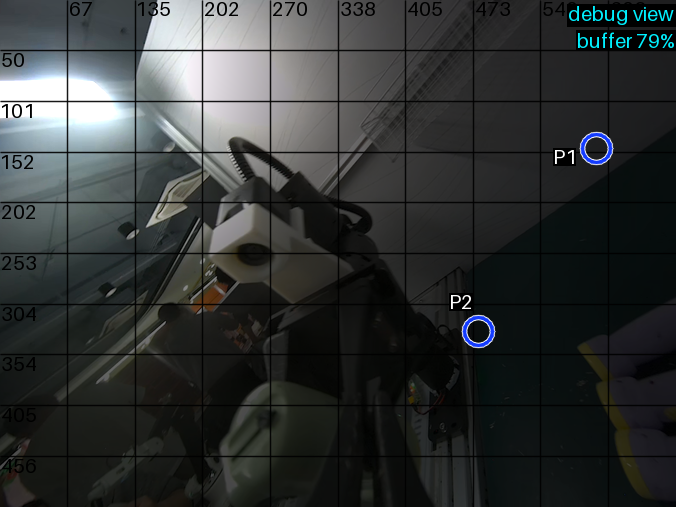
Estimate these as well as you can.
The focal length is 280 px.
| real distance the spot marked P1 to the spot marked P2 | 405 millimeters |
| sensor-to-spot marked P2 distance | 504 millimeters |
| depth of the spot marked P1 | 507 millimeters |
